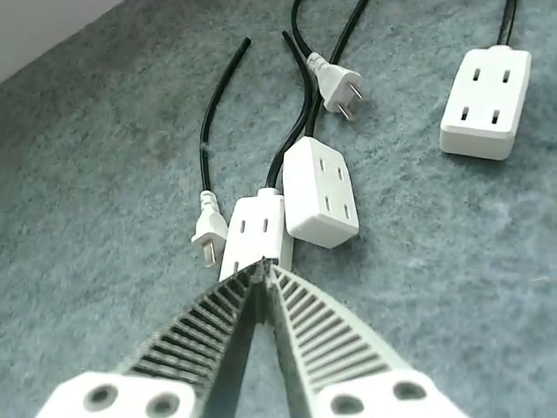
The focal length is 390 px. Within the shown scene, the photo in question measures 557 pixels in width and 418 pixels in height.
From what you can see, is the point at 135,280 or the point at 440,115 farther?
the point at 135,280

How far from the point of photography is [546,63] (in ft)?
0.611

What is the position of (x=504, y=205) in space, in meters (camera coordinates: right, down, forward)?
(0.096, -0.001, 0.167)

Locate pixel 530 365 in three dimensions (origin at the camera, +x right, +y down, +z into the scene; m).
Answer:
(0.091, 0.056, 0.141)

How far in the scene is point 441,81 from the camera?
204mm

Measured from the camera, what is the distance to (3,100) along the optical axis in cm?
39.5

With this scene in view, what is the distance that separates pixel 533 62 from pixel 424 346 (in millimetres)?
144

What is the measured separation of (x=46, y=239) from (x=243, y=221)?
0.168m

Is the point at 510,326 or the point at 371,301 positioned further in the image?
the point at 371,301

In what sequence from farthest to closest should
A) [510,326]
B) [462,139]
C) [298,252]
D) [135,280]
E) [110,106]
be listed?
[110,106] → [135,280] → [298,252] → [462,139] → [510,326]

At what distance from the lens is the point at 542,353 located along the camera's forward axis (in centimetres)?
14.1

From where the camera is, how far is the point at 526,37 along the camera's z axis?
196mm

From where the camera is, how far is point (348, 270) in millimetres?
182

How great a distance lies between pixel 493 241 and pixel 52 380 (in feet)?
0.788

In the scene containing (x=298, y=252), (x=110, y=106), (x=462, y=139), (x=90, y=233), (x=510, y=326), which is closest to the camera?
(x=510, y=326)

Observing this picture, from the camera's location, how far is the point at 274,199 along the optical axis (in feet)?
0.633

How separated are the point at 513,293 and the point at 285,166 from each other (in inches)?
4.28

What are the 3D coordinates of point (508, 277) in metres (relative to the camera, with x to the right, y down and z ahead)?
(0.091, 0.027, 0.155)

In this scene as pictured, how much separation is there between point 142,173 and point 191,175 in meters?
0.042

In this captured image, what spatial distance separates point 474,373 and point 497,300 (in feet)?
0.096

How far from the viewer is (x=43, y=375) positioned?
227 mm

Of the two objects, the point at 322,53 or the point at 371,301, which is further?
the point at 322,53

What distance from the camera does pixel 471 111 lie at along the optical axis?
16.9 cm
